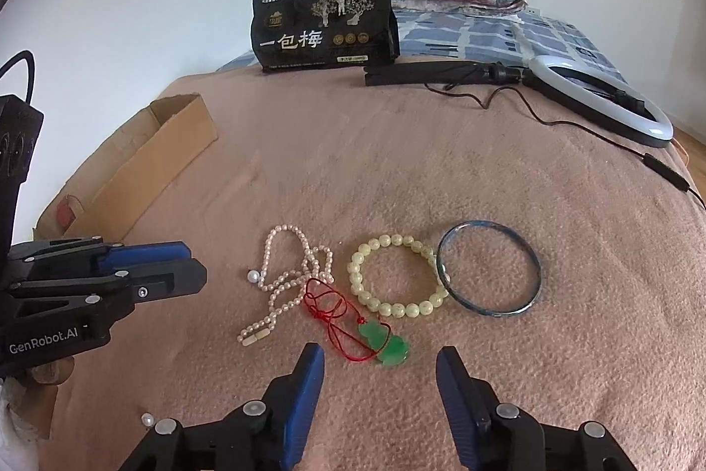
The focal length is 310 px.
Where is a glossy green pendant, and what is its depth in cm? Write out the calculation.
Location: (374, 332)
Endpoints: (371, 320), (400, 363)
Apparent size = sqrt((400 - 371)**2 + (363 - 320)**2) = 52 px
Real size ~ 2.9 cm
Depth = focal length * real size / apparent size = 310 * 2.9 / 52 = 17.3 cm
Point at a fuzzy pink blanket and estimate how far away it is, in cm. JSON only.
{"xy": [629, 338], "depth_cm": 14.3}
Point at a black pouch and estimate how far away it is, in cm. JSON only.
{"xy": [339, 23], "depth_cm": 34.6}
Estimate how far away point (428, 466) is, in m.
0.127
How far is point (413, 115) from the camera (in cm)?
29.5
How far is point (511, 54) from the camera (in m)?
0.457
